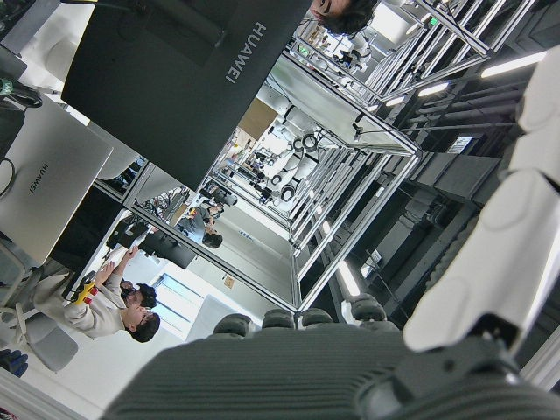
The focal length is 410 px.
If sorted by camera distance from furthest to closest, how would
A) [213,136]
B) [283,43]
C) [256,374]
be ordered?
[213,136], [283,43], [256,374]

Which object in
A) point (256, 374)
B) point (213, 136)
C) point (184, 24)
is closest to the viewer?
point (256, 374)

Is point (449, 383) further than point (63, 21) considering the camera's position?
No

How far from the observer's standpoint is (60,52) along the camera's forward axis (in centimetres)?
84.9

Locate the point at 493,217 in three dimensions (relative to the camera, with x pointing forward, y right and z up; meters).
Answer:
(0.188, 0.098, -0.002)

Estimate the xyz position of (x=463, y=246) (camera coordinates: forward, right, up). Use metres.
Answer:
(0.197, 0.088, -0.016)

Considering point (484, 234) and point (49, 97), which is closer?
point (484, 234)

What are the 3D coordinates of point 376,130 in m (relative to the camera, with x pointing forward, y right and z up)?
(2.287, 0.536, 0.462)

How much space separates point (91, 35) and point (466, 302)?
77.7 centimetres

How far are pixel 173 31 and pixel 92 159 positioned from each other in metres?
0.34

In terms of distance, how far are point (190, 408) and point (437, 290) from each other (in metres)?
0.12

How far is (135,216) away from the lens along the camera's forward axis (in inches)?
94.62

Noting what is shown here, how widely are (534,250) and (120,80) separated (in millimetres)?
737

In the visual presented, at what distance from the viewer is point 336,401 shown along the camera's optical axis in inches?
6.44

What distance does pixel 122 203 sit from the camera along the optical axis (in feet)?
7.32

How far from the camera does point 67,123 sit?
862 millimetres

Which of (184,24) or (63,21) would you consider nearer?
(184,24)

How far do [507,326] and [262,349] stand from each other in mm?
107

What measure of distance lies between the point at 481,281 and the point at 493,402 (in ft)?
0.17

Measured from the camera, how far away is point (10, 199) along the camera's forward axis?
2.968 feet

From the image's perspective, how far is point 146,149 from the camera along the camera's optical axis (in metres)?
0.77

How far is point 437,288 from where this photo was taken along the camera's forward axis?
0.19 metres

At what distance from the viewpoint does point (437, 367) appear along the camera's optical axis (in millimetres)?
163
